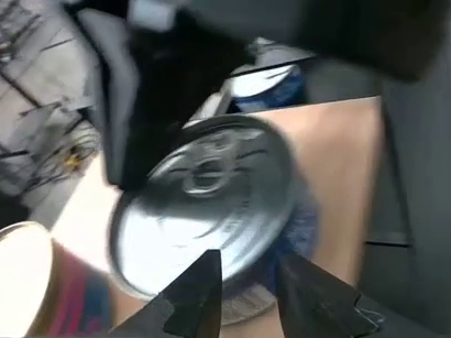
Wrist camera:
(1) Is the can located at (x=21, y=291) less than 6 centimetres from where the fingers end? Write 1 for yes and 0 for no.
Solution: 0
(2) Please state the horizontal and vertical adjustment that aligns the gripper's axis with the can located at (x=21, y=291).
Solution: 9.2 centimetres to the left; 3.1 centimetres down
